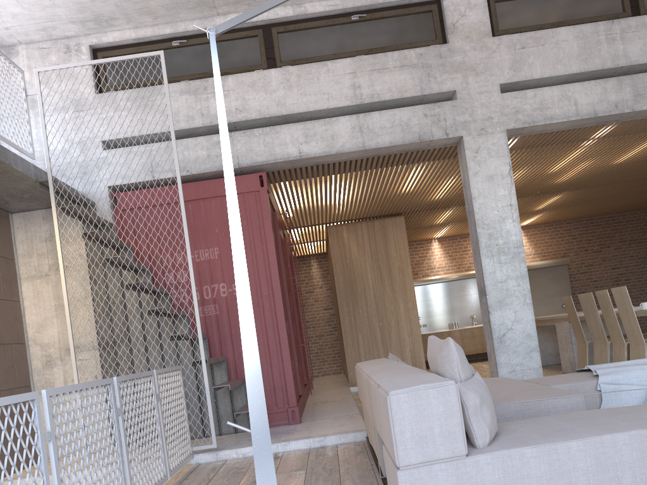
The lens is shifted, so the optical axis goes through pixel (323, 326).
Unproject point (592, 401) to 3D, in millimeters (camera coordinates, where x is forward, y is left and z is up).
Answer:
(4457, -2163, -612)

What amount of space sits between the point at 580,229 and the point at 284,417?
11226mm

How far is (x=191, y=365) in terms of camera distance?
5.65 m

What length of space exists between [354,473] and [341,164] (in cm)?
426

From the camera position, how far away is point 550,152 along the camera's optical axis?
7897 millimetres

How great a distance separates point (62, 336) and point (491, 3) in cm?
658

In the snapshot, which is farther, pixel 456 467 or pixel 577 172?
pixel 577 172

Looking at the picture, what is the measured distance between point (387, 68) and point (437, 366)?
16.3 ft

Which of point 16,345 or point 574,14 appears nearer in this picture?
point 16,345

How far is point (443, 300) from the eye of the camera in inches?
554

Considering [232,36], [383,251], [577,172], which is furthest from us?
[383,251]

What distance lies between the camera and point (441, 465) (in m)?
2.55

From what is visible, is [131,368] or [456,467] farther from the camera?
[131,368]

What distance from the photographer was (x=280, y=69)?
6.69 metres

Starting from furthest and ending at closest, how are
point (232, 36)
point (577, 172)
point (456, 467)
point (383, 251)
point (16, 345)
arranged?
point (383, 251)
point (577, 172)
point (232, 36)
point (16, 345)
point (456, 467)

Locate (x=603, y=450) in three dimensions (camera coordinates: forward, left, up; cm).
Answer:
(255, -129, -57)

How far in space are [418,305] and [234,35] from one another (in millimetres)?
8645

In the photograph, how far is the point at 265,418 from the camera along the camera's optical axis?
2.78 m

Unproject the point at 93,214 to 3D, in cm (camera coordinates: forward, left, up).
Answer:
(608, 253, 122)

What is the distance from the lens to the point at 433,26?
6.79m

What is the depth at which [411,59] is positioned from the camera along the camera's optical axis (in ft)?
21.9

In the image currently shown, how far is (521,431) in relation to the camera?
2.86m

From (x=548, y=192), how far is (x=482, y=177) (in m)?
4.83
